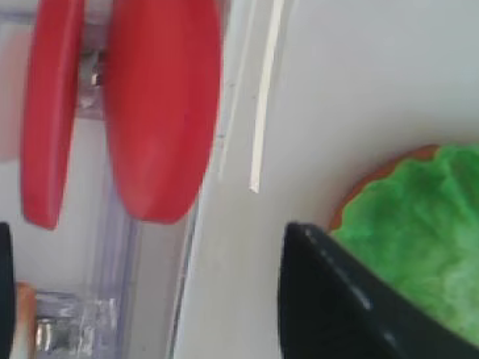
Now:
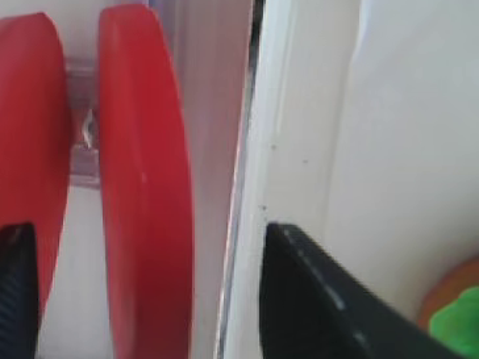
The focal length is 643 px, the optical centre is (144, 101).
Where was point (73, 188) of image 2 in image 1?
[71, 122]
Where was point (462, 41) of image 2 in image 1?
[361, 5]
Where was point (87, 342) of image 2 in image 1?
[69, 264]
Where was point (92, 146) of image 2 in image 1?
[93, 82]
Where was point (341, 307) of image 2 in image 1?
on the gripper
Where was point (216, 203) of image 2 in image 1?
hidden
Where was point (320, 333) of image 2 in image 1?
on the gripper
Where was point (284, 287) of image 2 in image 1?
on the gripper
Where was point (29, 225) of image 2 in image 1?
on the gripper
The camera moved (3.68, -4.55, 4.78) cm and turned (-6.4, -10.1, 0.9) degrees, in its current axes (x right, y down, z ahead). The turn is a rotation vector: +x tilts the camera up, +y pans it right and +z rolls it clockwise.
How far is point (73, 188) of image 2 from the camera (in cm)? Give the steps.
Match in image 1: (71, 122)
Lens distortion: small
Corrected for the turn = (71, 122) rotated by (6.4, 10.1, -0.9) degrees = (185, 50)
Shift in y = 50 − 188 = -138 px
Pixels from centre = 50 − 101 = -51 px
Depth = (focal length × move down − pixels from centre × move ahead) ÷ shift = (643 × (-4.55) − (-51) × 4.78) ÷ (-138) = (-2925.65 − (-243.78)) ÷ (-138) = -2681.87 ÷ (-138) = 19.4 cm
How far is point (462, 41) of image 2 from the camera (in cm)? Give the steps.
Match in image 1: (361, 5)
Lens distortion: small
Corrected for the turn = (361, 5) rotated by (6.4, 10.1, -0.9) degrees = (502, -86)
Shift in y = -86 − 41 = -127 px
Pixels from centre = -86 − 101 = -187 px
Depth = (focal length × move down − pixels from centre × move ahead) ÷ shift = (643 × (-4.55) − (-187) × 4.78) ÷ (-127) = (-2925.65 − (-893.86)) ÷ (-127) = -2031.79 ÷ (-127) = 16.0 cm
